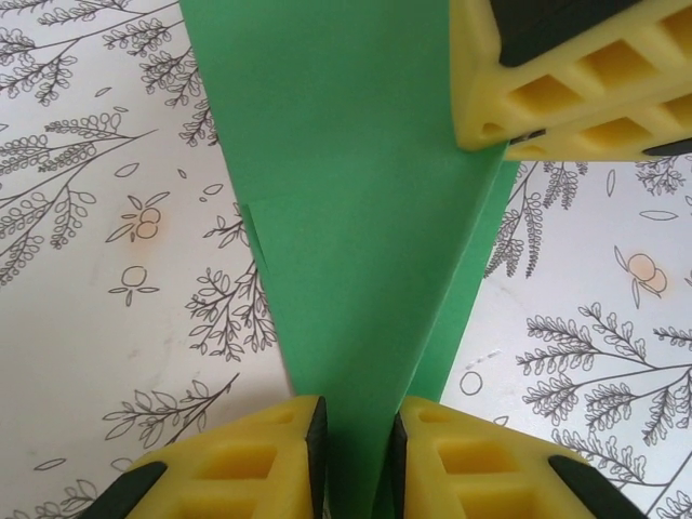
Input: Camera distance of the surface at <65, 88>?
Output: roughly 12 centimetres
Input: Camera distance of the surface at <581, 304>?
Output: roughly 12 centimetres
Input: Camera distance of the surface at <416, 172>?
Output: roughly 12 centimetres
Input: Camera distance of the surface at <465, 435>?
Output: roughly 7 centimetres
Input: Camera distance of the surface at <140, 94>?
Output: roughly 12 centimetres
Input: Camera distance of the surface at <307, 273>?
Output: roughly 11 centimetres
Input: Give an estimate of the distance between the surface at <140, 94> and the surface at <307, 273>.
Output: roughly 7 centimetres
